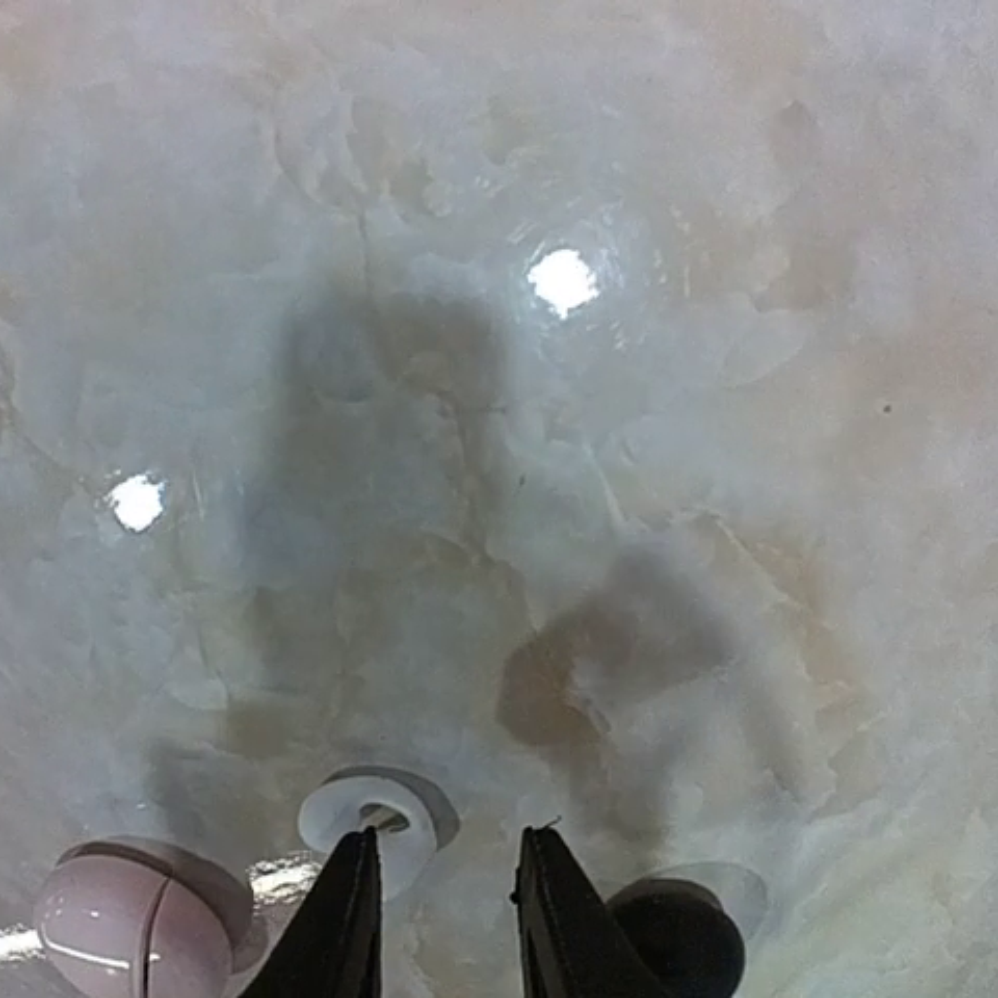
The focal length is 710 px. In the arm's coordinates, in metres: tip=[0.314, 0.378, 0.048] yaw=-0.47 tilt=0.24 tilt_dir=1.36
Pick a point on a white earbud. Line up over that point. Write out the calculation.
White earbud: at (377, 807)
Going straight down, the gripper lands at: (458, 732)
Error right in the image ~ -0.017 m
Error up in the image ~ -0.018 m
Image right, in the arm's axes = (cos(yaw), sin(yaw)) = (cos(-0.47), sin(-0.47)) = (0.892, -0.453)
Image up, in the arm's axes = (-sin(yaw), cos(yaw)) = (0.453, 0.892)
Move = error right * image right + error up * image up = -0.017 * (0.892, -0.453) + (-0.018) * (0.453, 0.892) = (-0.023, -0.008) m
Goal = tip + move = (0.314, 0.378) + (-0.023, -0.008) = (0.291, 0.370) m
Distance to move = sqrt((-0.023)**2 + (-0.008)**2) = 0.024 m
Lined up before moving (within 0.02 m)? 0.024 >= 0.02, so no
